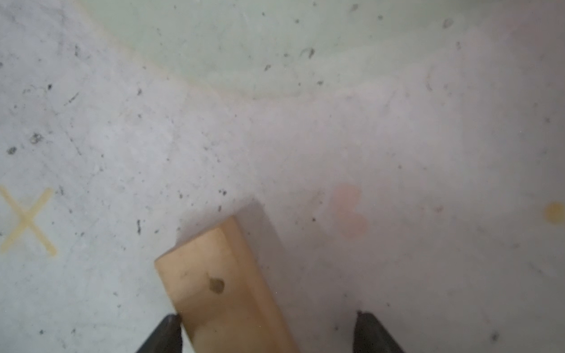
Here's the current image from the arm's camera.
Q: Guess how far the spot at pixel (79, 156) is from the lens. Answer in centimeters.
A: It's 11 cm away.
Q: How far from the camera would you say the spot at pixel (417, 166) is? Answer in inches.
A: Roughly 4 in.
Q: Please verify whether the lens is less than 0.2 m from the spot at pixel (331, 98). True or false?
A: true
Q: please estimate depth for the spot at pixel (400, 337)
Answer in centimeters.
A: It's 10 cm away.
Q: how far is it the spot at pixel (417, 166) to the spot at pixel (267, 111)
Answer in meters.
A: I get 0.05 m.
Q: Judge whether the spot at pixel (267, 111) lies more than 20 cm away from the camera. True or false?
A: false
